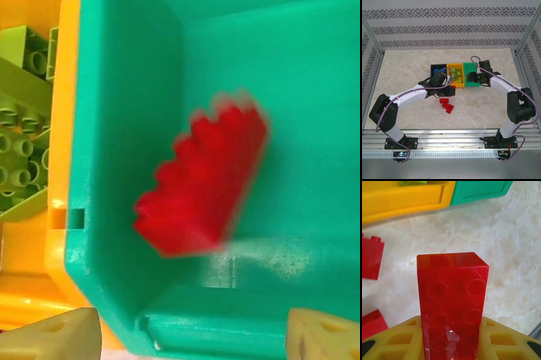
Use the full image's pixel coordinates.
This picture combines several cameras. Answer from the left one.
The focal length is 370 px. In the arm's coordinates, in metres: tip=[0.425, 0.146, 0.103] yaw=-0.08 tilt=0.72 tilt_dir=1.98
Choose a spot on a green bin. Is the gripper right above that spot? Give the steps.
Green bin: at (126, 81)
Spot straight below the gripper: (250, 298)
Offset right in the image ≈ -0.038 m
Offset up in the image ≈ 0.085 m
Image right, in the arm's axes = (cos(yaw), sin(yaw)) = (cos(-0.08), sin(-0.08)) = (0.997, -0.080)
Image up, in the arm's axes = (-sin(yaw), cos(yaw)) = (0.080, 0.997)
Move = offset right × image right + offset up × image up = -0.038 × (0.997, -0.080) + 0.085 × (0.080, 0.997) = (-0.031, 0.088) m
Target = tip + move = (0.425, 0.146) + (-0.031, 0.088) = (0.394, 0.234) m
Distance to move = √((-0.031)² + 0.088²) = 0.093 m
Lined up (within 0.02 m)? 0.093 ≥ 0.02, so no
